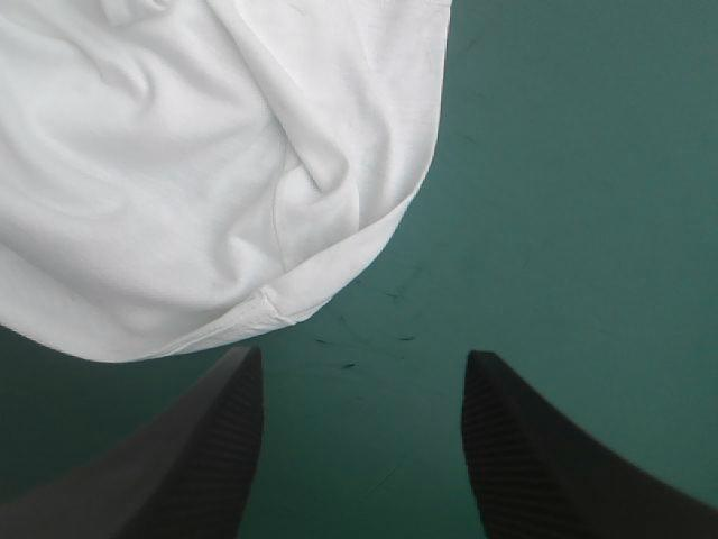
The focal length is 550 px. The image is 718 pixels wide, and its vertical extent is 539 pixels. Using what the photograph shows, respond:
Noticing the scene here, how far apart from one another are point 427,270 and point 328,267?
5.6 centimetres

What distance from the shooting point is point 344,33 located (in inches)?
10.21

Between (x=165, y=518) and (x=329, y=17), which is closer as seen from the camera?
(x=165, y=518)

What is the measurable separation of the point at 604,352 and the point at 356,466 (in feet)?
0.476

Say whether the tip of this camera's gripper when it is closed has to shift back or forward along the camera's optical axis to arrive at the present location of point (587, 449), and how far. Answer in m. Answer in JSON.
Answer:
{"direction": "back", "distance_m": 0.041}

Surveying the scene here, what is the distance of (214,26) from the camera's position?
0.248 meters

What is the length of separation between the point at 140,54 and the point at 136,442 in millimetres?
201

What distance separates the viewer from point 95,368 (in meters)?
0.254

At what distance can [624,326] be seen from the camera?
0.301m

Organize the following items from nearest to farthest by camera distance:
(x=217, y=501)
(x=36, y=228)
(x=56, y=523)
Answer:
(x=56, y=523) < (x=217, y=501) < (x=36, y=228)

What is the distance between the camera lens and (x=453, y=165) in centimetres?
27.7

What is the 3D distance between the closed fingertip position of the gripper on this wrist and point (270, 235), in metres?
0.144

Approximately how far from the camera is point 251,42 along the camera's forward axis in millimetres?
250

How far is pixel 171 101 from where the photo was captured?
245 millimetres

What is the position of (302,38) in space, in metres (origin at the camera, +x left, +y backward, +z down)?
(0.025, -0.256, -0.094)

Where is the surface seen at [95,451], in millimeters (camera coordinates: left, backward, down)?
(120, -257, 96)

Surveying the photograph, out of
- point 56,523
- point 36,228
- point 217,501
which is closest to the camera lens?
point 56,523

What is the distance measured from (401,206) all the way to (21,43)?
17.0 cm

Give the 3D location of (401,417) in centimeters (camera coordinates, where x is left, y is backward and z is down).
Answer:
(-2.2, -28.2, 8.8)

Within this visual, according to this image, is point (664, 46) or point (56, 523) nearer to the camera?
point (56, 523)

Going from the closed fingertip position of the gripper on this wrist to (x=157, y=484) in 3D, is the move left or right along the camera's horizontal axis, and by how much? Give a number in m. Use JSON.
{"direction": "left", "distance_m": 0.026}

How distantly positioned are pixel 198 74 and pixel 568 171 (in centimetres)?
18.8

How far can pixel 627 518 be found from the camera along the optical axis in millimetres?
63

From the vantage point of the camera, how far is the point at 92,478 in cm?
7.1

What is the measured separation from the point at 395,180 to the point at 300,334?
0.088 meters

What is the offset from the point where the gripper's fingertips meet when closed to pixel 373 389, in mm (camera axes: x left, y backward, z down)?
(-6, -157, 41)
